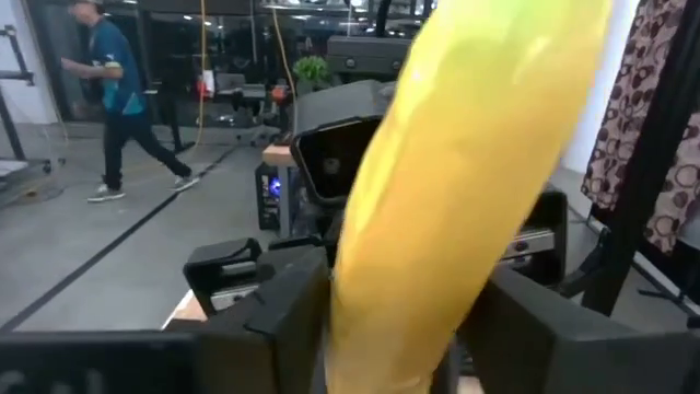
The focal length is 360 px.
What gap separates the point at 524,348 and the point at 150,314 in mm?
2268

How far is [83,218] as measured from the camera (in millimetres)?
2867

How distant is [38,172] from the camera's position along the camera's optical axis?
3.46 m

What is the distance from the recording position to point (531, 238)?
0.17m

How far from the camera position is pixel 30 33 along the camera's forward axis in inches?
160.92

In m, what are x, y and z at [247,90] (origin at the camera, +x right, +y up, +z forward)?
(-1.222, 1.274, 4.090)

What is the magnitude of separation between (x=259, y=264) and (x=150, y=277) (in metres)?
2.44

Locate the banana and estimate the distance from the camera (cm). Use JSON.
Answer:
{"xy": [459, 187], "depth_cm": 6.2}

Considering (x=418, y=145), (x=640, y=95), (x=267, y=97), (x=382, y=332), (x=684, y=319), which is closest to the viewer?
(x=418, y=145)

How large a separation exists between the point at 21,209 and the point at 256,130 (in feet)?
8.37

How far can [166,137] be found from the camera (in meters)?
4.63

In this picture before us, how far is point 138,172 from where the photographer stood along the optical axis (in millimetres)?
3860

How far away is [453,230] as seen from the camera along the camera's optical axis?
6.6cm

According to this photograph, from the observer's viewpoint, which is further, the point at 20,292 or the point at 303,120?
the point at 20,292

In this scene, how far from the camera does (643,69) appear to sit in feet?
7.94

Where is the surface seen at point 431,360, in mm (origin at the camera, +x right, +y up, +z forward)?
(20, -40, 89)

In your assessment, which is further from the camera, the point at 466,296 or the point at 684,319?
the point at 684,319

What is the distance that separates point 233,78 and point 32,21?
7.775ft
